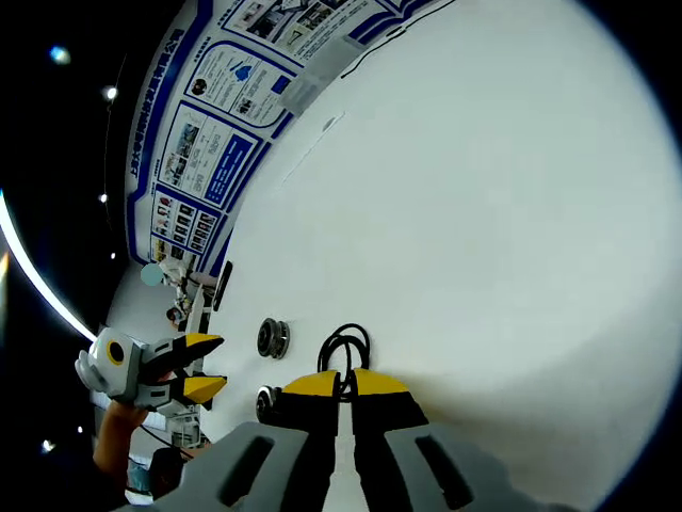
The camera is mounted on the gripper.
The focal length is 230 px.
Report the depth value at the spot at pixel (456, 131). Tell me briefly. Around 0.14 m.
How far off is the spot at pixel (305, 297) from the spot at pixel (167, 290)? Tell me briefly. 4.48 m or so.
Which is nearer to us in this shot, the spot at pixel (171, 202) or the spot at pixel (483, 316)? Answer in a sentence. The spot at pixel (483, 316) is closer to the camera.
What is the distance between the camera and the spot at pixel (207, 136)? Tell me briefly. 1.70 m, roughly.
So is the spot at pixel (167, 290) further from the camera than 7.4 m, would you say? no
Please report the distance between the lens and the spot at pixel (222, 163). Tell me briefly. 2.00 m or so.
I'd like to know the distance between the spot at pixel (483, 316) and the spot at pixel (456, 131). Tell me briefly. roughly 0.14 m
